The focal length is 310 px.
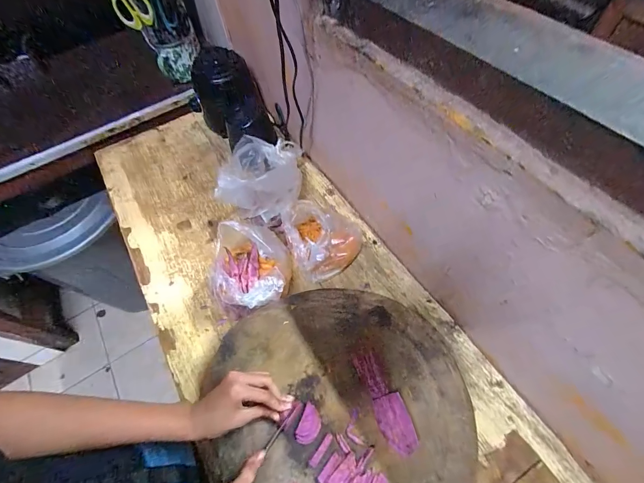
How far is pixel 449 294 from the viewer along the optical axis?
1.556 ft

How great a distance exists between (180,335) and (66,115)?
0.78 m

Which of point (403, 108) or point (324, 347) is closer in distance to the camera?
point (403, 108)

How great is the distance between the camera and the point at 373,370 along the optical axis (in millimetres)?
441

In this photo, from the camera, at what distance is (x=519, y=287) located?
347mm

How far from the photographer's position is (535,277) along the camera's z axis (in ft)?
1.05

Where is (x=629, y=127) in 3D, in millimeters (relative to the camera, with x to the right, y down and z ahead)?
(219, -82, 221)

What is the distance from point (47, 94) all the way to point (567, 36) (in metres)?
1.14

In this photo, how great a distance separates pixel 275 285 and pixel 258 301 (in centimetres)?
3.4

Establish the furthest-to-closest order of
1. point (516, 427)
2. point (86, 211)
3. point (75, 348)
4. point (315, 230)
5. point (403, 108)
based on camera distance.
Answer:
point (75, 348) > point (86, 211) > point (315, 230) > point (516, 427) > point (403, 108)

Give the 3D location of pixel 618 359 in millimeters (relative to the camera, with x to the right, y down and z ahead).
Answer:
(279, 111, 291)

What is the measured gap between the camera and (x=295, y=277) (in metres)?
0.58

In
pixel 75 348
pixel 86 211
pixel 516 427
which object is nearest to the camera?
pixel 516 427

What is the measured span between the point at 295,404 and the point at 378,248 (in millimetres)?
318

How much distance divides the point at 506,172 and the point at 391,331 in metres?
0.28

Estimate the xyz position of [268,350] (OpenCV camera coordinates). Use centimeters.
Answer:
(-8.1, 16.4, 46.8)

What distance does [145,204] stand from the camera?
67.9cm

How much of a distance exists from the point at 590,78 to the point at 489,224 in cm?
14.8

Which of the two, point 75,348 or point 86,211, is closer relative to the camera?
point 86,211

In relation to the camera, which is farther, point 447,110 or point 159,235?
point 159,235

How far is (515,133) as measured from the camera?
0.28m

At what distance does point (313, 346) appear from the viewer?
18.33 inches

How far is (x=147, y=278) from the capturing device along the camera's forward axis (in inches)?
23.84
